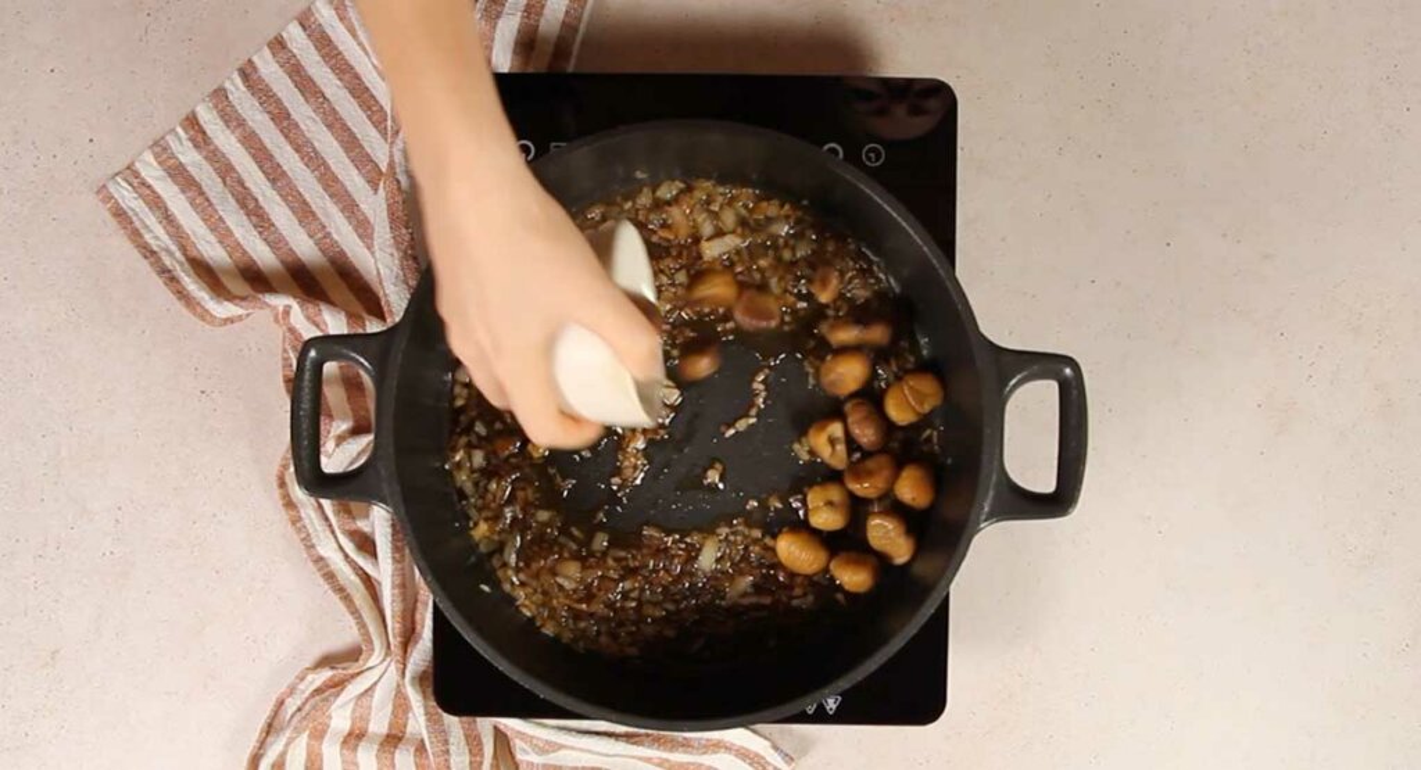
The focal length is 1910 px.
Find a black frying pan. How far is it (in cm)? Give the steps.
Pixel: (769, 672)
Edges: (308, 490), (1081, 389)
Size in pixels = √((1081 - 308)² + (490 - 389)²) = 780 px
Real size ≈ 40.3 cm
Distance = focal length · real size / size in pixels = 1910 · 40.3 / 780 = 98.7 cm
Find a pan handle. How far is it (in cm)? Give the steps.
Pixel: (1065, 447)
Edges: (1034, 518), (1049, 353)
Size in pixels = √((1049 - 1034)² + (518 - 353)²) = 166 px
Real size ≈ 8.0 cm
Distance = focal length · real size / size in pixels = 1910 · 8.0 / 166 = 92.0 cm
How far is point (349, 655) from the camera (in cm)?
108.2
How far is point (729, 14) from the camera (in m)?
1.059
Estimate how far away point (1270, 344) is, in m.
1.063
